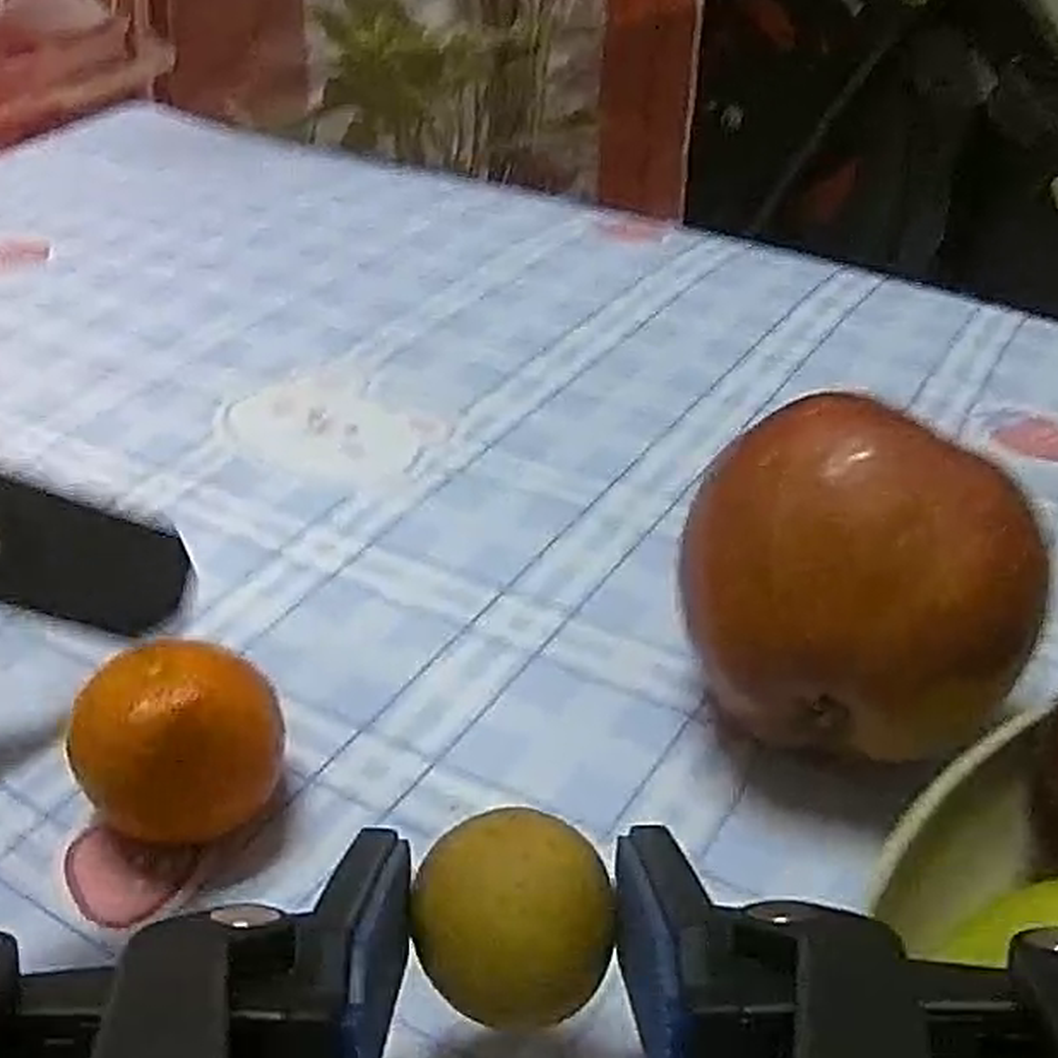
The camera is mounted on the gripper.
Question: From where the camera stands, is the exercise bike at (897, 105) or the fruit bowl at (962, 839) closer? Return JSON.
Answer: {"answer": "fruit bowl"}

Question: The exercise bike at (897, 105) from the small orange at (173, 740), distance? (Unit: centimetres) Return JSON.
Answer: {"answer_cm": 109.3}

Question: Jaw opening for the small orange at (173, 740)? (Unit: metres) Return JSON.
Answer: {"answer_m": 0.036}

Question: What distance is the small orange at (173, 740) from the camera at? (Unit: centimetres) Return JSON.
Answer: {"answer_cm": 19.6}

